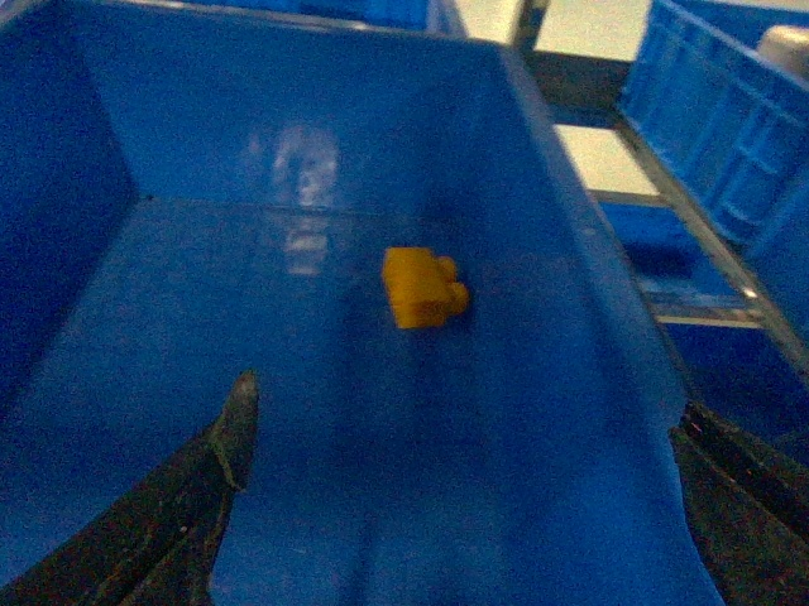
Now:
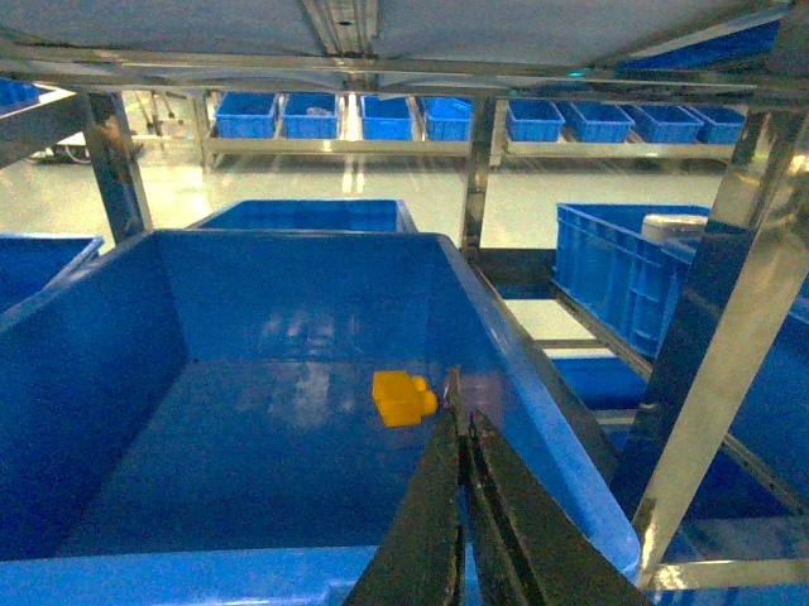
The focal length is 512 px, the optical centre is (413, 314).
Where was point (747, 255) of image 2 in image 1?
out of view
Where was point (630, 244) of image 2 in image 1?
[760, 81]
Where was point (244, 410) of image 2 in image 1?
[210, 282]
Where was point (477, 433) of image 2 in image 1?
on the gripper
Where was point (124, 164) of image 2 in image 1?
out of view
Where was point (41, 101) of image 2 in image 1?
out of view
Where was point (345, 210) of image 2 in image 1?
out of view
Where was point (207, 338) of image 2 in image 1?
[161, 167]
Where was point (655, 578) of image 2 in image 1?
hidden
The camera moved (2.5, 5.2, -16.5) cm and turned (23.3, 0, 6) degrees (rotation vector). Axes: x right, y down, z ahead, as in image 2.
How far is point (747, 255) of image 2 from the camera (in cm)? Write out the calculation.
In image 1: out of view, so can't triangulate
Depth by eye ≈ 25.0 cm
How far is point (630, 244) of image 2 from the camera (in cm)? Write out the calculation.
In image 1: (760, 81)
Lens distortion: small
Without the rotation = (760, 81) rotated by (-23.3, 0, -6) degrees = (712, 273)
Parallax in x = 712 − 630 = 82 px
Pixels from centre = 712 − 413 = 299 px
Depth = (focal length × move right − pixels from centre × move ahead) / parallax = (512 × 2.5 − 299 × (-16.5)) / 82 = (1280 − (-4933.5)) / 82 = 6213.5 / 82 = 75.8 cm
